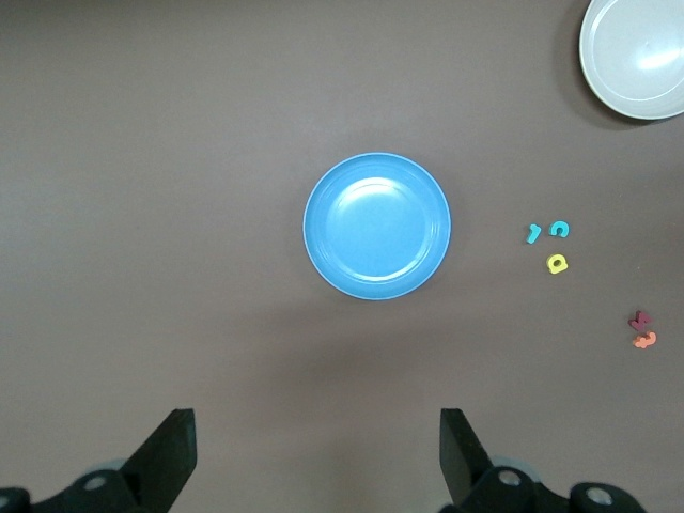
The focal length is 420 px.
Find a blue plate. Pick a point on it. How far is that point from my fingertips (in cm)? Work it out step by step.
Where the fingertips would meet: pixel (319, 417), depth: about 16.4 cm
Blue plate: pixel (376, 224), depth: about 57.1 cm
Ahead = object depth - fingertip depth = 57.1 - 16.4 = 40.7 cm
Right of the fingertips: about 5.3 cm
Down from the fingertips: about -11.2 cm
Total distance = sqrt(ahead^2 + right^2 + down^2) = sqrt(40.7^2 + 5.3^2 + (-11.2)^2) = 42.5 cm
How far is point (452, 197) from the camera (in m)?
0.574
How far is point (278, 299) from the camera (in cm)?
59.6
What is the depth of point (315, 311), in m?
0.597
